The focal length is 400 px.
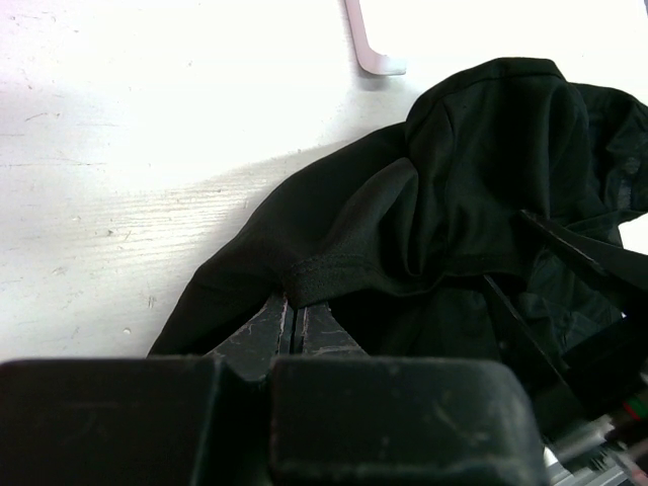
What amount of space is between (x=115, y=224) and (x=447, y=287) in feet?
0.64

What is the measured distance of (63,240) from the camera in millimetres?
211

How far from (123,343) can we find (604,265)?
9.67 inches

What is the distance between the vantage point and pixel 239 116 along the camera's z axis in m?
0.26

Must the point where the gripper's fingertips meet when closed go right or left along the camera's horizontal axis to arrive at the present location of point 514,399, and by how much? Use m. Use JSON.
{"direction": "right", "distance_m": 0.021}

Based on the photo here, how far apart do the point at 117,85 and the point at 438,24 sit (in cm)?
27.7

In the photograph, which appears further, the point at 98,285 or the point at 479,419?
the point at 98,285

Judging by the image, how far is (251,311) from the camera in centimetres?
16.6

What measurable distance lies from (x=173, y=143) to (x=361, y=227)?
0.460ft

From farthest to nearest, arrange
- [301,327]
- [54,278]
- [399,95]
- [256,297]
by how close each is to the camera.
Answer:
[399,95]
[54,278]
[256,297]
[301,327]

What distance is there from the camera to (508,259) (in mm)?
234

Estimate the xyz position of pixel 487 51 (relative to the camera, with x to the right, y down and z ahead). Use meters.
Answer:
(0.165, -0.188, 0.379)

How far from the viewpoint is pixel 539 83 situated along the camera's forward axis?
0.743 feet

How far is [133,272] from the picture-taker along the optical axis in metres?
0.23

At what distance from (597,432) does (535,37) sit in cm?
41.5

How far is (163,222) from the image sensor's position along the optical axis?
0.23m

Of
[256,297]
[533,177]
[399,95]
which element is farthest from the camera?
[399,95]

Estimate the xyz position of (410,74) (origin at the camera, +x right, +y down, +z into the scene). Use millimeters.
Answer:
(79, -145, 332)

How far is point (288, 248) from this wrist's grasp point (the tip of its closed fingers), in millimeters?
19

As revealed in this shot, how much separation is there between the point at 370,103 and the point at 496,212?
13.3cm

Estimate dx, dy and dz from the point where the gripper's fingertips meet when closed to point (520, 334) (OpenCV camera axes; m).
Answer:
(0.101, 0.025, 0.036)

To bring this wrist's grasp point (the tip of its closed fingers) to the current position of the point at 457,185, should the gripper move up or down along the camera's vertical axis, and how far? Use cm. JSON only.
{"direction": "up", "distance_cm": 5.3}

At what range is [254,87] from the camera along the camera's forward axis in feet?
0.88

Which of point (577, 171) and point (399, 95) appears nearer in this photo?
point (577, 171)

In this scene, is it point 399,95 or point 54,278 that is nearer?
point 54,278

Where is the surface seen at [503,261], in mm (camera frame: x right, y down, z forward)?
(111, 9, 234)

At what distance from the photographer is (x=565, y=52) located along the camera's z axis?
0.44 meters
